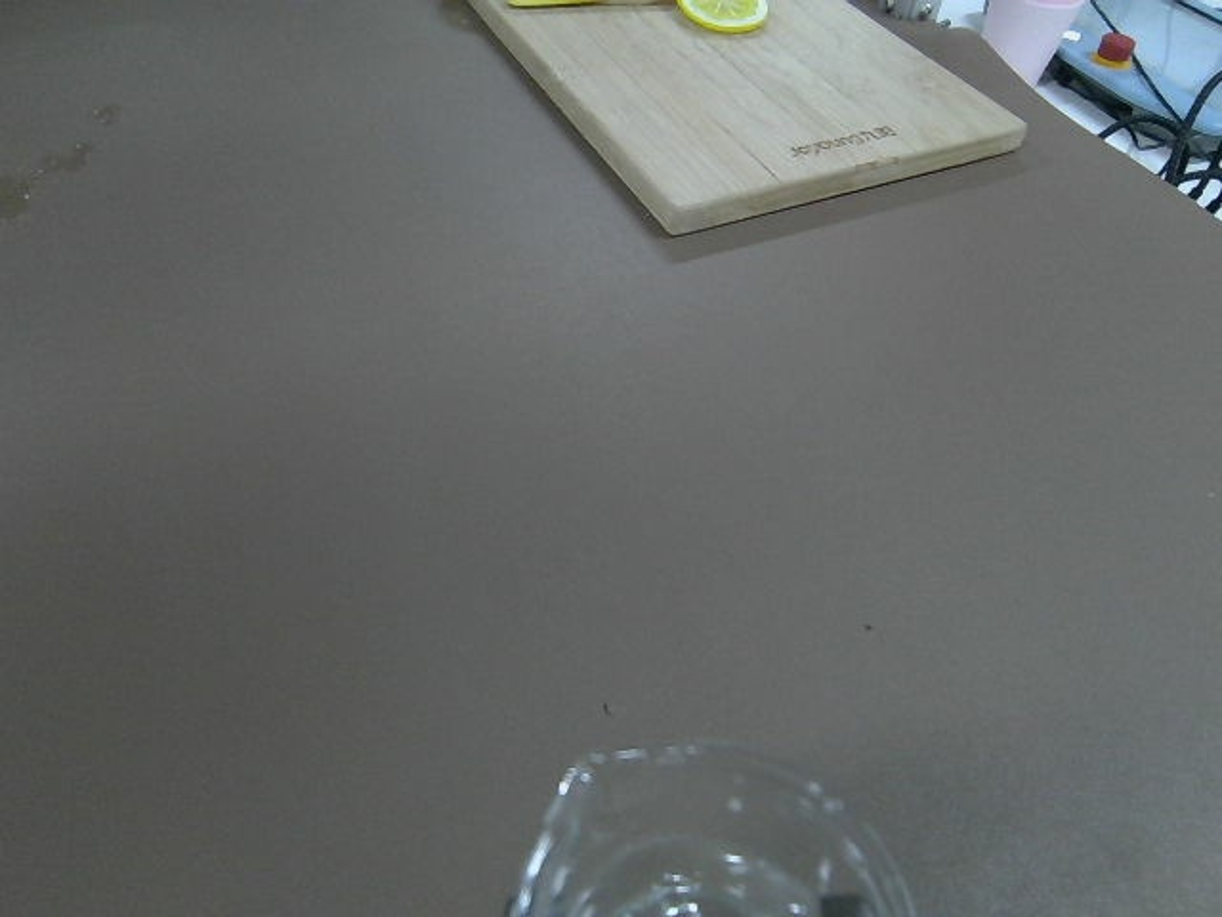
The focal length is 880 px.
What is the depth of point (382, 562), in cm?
30.7
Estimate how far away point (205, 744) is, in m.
0.261
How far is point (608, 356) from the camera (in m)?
0.384
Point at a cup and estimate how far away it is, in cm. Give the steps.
Location: (697, 830)
Endpoints: (543, 830), (867, 830)
Apparent size = 867 − 543 = 324 px
Real size ≈ 9.5 cm
Distance = focal length × real size ÷ apparent size = 880 × 9.5 ÷ 324 = 25.8 cm
